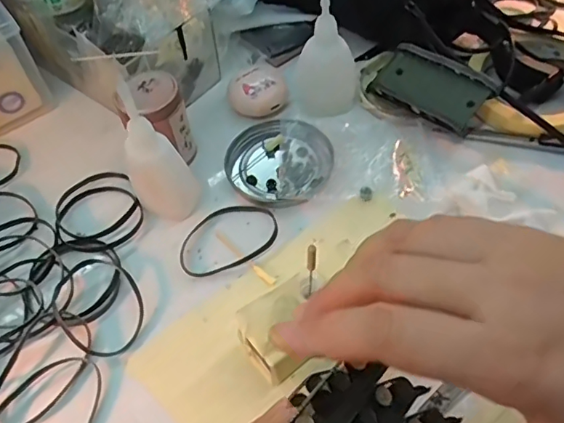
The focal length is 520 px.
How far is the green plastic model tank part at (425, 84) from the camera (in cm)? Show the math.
Edge pixels: (387, 63), (478, 108)
Real span ~ 7.6 cm
Apparent span = sqrt((478 - 387)**2 + (108 - 63)**2) = 102 px
Distance from the camera = focal length * real span / apparent span = 520 * 7.6 / 102 = 38.7 cm
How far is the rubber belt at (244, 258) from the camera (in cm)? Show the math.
Edge pixels: (179, 255), (277, 221)
Real span ~ 7.1 cm
Apparent span = sqrt((277 - 179)**2 + (255 - 221)**2) = 104 px
Distance from the camera = focal length * real span / apparent span = 520 * 7.1 / 104 = 35.5 cm
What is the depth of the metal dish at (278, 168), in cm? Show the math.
Edge pixels: (224, 163), (333, 163)
Real span ~ 8.2 cm
Apparent span = 333 - 224 = 109 px
Distance from the camera = focal length * real span / apparent span = 520 * 8.2 / 109 = 39.1 cm
